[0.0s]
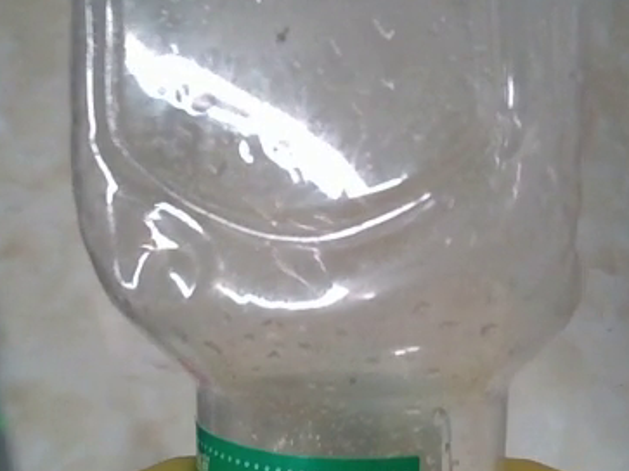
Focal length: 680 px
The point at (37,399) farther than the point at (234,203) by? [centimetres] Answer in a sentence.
The point at (37,399) is farther from the camera than the point at (234,203) by 21.4 centimeters.
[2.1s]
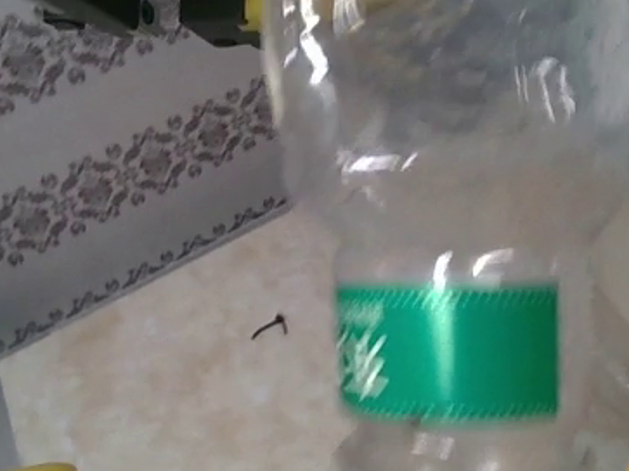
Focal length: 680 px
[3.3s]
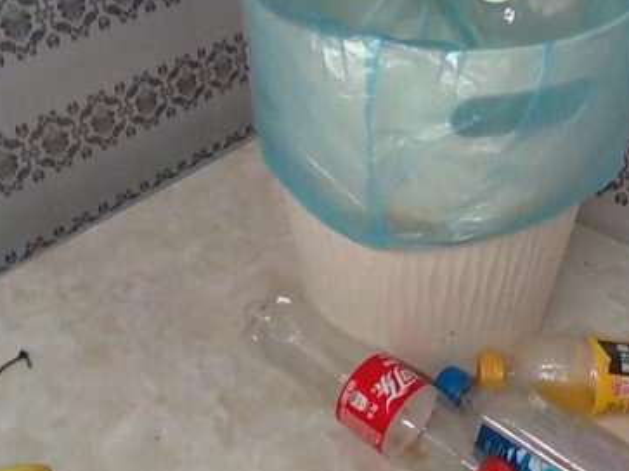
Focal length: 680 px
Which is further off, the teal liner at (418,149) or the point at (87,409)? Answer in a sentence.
Comparing how far the teal liner at (418,149) and the point at (87,409) are from the camera, the farther is the point at (87,409).
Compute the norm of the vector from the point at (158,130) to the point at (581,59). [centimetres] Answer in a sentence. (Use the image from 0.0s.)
The point at (581,59) lies at a distance from the point at (158,130) of about 25.3 centimeters.
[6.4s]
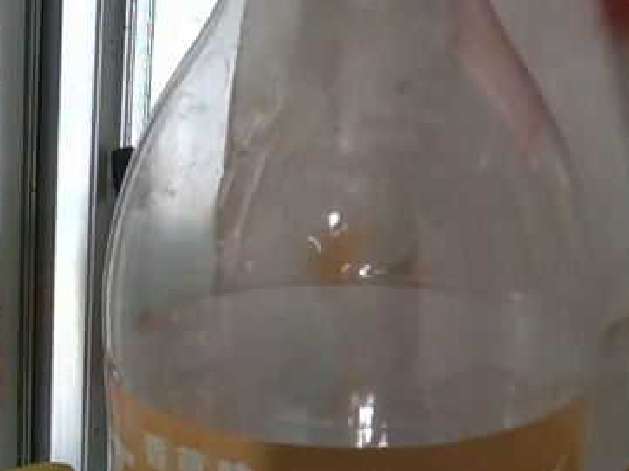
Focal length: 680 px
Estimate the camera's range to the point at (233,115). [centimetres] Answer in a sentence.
In camera coordinates, the point at (233,115) has a depth of 11.2 centimeters.
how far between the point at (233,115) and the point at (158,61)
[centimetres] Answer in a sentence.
A straight line from the point at (233,115) to the point at (158,61) would be 1.9 centimeters long.
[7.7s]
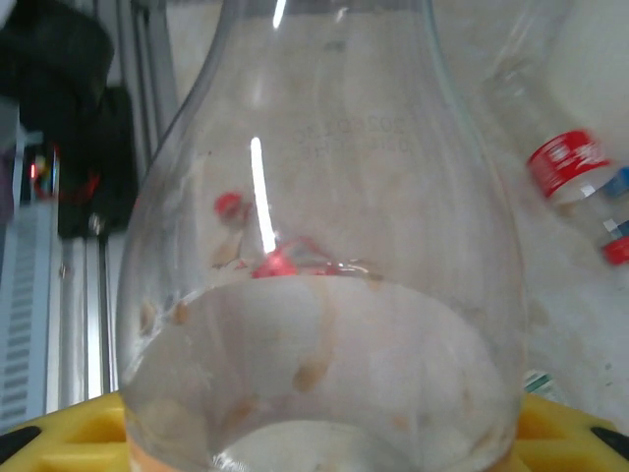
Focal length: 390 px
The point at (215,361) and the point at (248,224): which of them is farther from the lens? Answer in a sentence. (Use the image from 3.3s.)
Of the point at (215,361) and the point at (248,224), the more distant from the viewpoint is the point at (248,224).
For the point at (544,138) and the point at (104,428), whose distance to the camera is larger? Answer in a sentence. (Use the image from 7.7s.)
Of the point at (544,138) and the point at (104,428), the more distant from the viewpoint is the point at (544,138).
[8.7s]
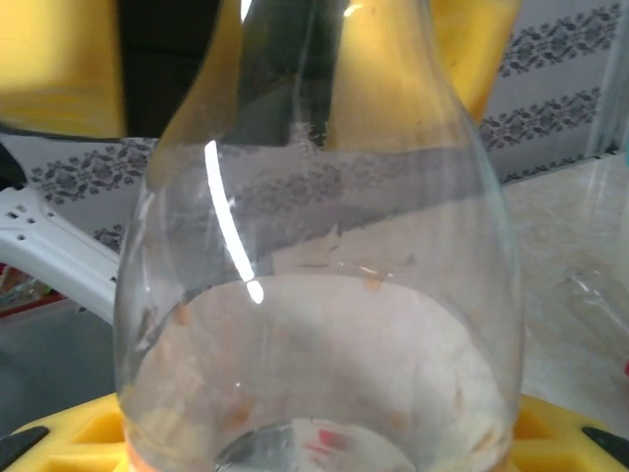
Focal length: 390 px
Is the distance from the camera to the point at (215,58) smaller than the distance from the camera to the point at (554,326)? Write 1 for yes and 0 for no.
1
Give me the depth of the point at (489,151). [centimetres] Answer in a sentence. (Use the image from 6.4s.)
The camera is separated from the point at (489,151) by 11.7 centimeters.
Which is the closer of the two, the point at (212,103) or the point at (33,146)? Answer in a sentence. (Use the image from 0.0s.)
Looking at the point at (212,103) and the point at (33,146), the camera sits closer to the point at (212,103).
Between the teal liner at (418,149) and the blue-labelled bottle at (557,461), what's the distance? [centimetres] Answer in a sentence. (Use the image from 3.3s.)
As the crow flies, the teal liner at (418,149) to the blue-labelled bottle at (557,461) is 23.0 centimeters.
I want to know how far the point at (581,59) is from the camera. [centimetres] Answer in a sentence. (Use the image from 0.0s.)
The point at (581,59) is at a depth of 30.3 centimeters.
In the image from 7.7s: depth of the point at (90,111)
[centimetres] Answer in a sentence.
The distance from the camera to the point at (90,111) is 31.1 centimeters.
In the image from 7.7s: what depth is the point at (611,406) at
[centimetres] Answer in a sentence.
From where the picture was taken, the point at (611,406) is about 30.7 centimeters away.
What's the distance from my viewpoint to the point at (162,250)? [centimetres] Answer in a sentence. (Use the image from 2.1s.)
The point at (162,250) sits 69.4 centimeters from the camera.
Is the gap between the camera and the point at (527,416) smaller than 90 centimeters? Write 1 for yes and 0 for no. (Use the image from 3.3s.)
1
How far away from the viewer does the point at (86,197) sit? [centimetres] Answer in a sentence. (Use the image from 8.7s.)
The scene depth at the point at (86,197) is 63.4 centimeters.
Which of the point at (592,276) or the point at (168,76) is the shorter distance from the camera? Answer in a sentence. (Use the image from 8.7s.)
Between the point at (592,276) and the point at (168,76), the lens is nearest to the point at (168,76).
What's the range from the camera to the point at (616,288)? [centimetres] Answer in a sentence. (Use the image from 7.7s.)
Looking through the camera, the point at (616,288) is about 35.7 centimeters away.
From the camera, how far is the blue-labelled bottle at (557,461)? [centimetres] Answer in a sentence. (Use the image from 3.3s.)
The image puts the blue-labelled bottle at (557,461) at a depth of 44.0 centimeters.
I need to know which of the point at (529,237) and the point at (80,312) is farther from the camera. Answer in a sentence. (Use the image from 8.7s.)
Between the point at (80,312) and the point at (529,237), the one that lies farther from the camera is the point at (80,312).
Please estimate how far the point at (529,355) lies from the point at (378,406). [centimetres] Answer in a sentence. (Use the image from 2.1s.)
The real-world distance between the point at (529,355) and the point at (378,406) is approximately 2.2 centimeters.
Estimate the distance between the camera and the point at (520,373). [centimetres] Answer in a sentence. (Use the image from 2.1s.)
Relative to the camera, the point at (520,373) sits at a depth of 9.1 centimeters.
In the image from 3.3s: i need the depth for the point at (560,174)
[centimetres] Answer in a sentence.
The image puts the point at (560,174) at a depth of 40.6 centimeters.
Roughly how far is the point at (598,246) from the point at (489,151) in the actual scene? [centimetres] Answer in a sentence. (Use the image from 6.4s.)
The point at (598,246) and the point at (489,151) sit about 3.2 centimeters from each other.
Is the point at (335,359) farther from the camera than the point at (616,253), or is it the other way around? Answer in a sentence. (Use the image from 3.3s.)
When the point at (335,359) and the point at (616,253) are compared by camera distance, the farther is the point at (616,253).
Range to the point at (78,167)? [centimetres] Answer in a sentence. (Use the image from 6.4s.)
The z-distance from the camera to the point at (78,167) is 11.9 centimeters.
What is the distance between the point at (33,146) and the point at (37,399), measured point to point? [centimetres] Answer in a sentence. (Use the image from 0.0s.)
The 3D distance between the point at (33,146) and the point at (37,399) comes to 14.3 centimeters.
